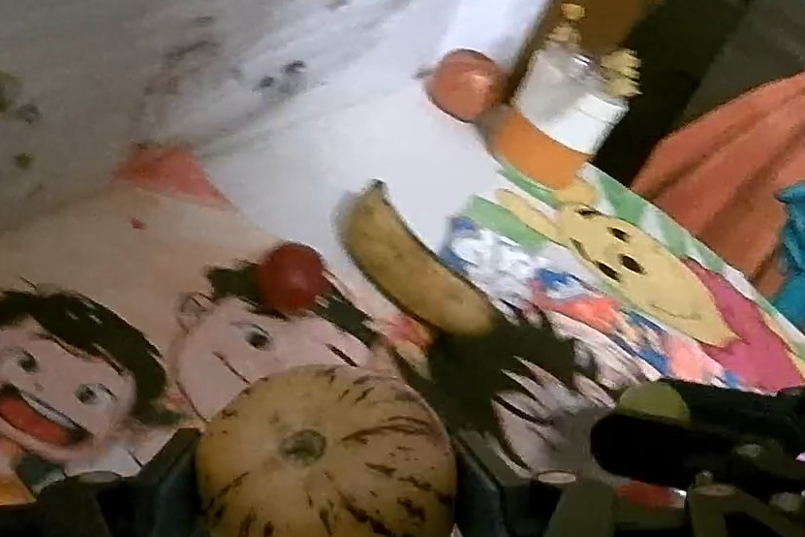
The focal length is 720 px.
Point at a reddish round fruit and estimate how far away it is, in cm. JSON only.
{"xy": [290, 276], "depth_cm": 30.5}
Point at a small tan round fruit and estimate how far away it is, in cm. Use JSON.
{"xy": [327, 469], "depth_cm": 12.2}
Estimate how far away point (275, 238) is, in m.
0.358
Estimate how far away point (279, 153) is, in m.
0.423
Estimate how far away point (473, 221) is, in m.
0.465
